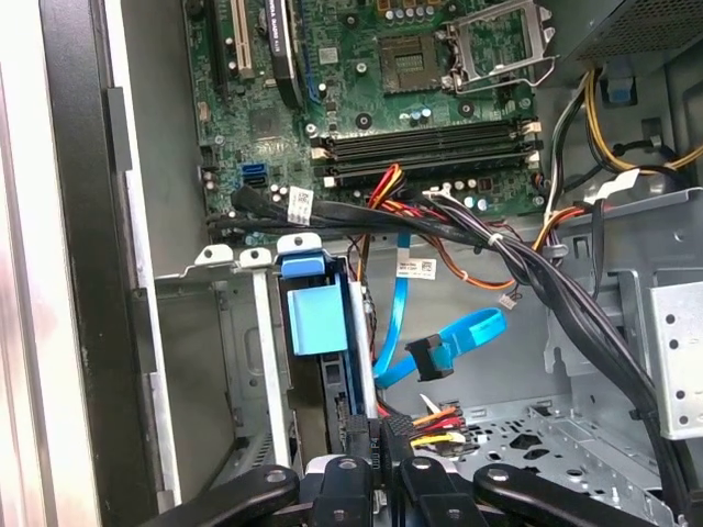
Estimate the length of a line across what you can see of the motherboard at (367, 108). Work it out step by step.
Physical size ≈ 24.5 cm
Endpoints: (196, 108), (535, 108)
Size in pixels = 535 − 196 = 339 px
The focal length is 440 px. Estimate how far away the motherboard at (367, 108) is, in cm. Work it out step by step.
Distance from the camera = focal length × physical size / size in pixels = 440 × 24.5 / 339 = 31.8 cm
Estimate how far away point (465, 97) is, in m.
0.316
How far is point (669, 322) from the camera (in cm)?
17.0
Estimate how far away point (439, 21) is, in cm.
31.5
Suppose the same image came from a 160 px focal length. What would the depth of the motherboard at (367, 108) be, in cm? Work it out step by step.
Distance from the camera = focal length × physical size / size in pixels = 160 × 24.5 / 339 = 11.6 cm
